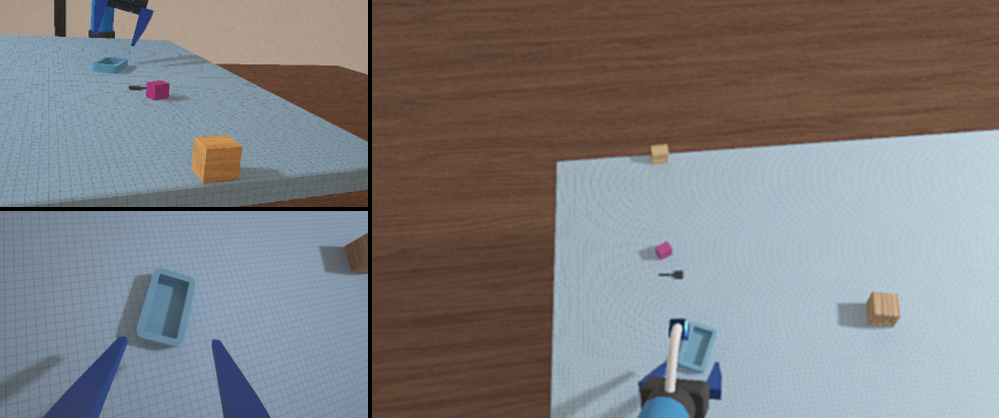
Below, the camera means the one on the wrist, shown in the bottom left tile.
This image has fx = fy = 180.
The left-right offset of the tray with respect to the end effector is 1.0 cm left.
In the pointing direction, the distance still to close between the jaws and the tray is 6.8 cm.
